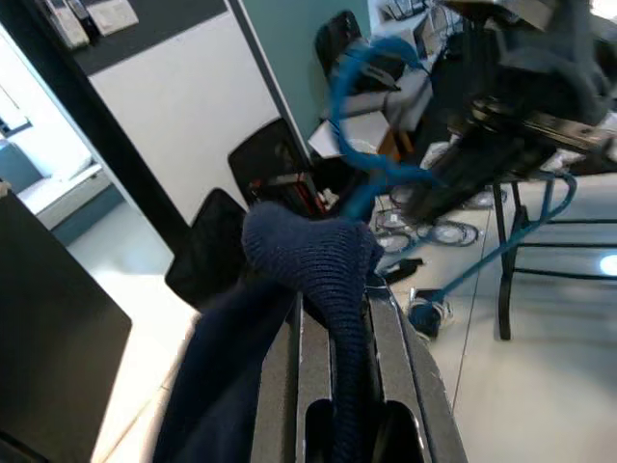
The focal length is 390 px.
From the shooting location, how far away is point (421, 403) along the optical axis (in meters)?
0.06

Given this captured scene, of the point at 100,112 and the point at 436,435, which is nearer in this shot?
the point at 436,435

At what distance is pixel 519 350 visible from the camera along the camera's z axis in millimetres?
1013

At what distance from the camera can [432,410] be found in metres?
0.06

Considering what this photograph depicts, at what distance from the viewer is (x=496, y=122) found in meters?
0.23

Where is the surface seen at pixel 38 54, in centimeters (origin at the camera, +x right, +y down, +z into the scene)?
(-76.1, -48.9, 107.7)

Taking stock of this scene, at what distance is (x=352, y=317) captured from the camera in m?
0.08

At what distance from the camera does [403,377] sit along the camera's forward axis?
6.6cm

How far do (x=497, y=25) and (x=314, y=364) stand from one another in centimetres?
23.9

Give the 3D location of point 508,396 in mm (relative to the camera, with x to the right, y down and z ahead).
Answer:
(473, 400, 934)

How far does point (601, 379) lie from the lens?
35.36 inches

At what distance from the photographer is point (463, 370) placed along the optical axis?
1020 mm

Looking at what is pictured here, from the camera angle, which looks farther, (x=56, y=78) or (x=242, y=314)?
(x=56, y=78)

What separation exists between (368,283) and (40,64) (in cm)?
135.1

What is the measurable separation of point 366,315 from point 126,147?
1.27 meters

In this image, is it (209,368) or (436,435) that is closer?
(436,435)

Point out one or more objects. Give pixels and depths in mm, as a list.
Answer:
- knit cloth (334,279): 79 mm

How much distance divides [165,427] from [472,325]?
1139 mm
